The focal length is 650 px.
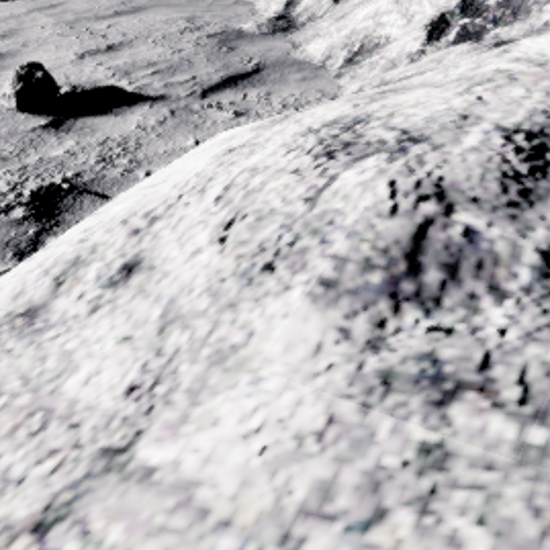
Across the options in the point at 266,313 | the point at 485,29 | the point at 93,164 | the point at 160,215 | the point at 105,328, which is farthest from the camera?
the point at 485,29

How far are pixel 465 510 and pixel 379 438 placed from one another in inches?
8.9

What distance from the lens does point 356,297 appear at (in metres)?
1.43

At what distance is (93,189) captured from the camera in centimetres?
359

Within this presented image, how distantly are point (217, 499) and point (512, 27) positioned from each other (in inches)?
146

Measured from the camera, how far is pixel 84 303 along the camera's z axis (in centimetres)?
185

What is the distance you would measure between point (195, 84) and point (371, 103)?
3307 mm

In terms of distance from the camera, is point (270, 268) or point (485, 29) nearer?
point (270, 268)

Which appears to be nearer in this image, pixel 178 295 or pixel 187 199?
pixel 178 295

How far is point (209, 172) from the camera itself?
2144 millimetres

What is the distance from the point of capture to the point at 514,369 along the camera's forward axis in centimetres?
116

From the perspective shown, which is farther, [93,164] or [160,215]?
[93,164]

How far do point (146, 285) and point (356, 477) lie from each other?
90cm

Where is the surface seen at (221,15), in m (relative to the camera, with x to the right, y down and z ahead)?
(-0.50, -2.94, 8.32)

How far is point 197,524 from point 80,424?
458 mm

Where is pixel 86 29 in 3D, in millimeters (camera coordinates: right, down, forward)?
(-1760, -2394, 7517)

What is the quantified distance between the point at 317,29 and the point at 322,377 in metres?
5.84

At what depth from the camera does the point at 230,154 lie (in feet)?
7.45

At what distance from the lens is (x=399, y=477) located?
1042 mm

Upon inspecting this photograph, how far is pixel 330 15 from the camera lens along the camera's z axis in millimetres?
6882

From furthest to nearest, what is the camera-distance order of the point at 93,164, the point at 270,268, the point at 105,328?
the point at 93,164
the point at 105,328
the point at 270,268

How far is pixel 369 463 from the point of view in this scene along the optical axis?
109 cm

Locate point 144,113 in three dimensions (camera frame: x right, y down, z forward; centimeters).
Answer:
(-79, -102, 473)
